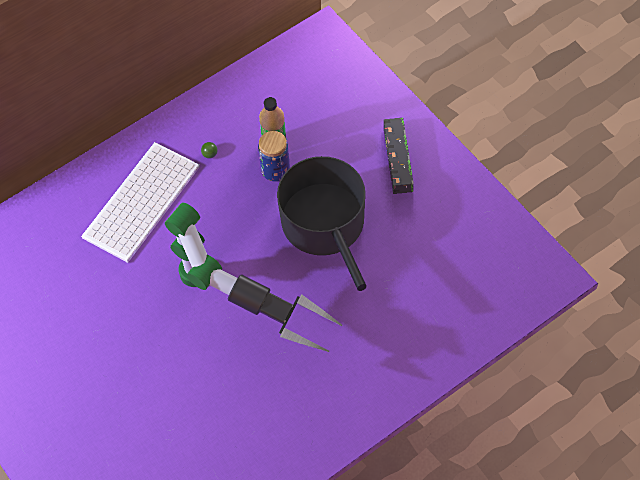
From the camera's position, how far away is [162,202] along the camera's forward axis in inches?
120.08

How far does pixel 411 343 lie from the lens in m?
2.873

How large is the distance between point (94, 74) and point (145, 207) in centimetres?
33.2

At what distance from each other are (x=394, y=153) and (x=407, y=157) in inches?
1.28

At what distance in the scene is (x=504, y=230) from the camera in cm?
300.6

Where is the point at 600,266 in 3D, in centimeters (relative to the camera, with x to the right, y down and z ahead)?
(80.7, 7.6, 374.2)

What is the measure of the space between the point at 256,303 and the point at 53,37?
74.3 cm

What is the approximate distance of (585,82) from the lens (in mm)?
4059

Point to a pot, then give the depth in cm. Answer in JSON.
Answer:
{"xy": [323, 209], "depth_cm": 304.3}

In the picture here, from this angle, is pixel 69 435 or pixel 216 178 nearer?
pixel 69 435

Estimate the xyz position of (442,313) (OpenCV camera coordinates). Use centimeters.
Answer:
(27.4, 16.4, 290.7)

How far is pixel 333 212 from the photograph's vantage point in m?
3.038

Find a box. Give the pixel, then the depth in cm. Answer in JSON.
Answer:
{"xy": [398, 155], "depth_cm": 306.9}

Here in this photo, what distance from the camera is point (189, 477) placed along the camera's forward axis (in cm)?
273.7

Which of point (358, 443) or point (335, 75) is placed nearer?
point (358, 443)

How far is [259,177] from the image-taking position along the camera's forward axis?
309.6cm

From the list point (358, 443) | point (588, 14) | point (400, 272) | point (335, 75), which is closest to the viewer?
point (358, 443)

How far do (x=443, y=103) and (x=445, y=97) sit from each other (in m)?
0.024

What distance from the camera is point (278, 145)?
9.818 feet
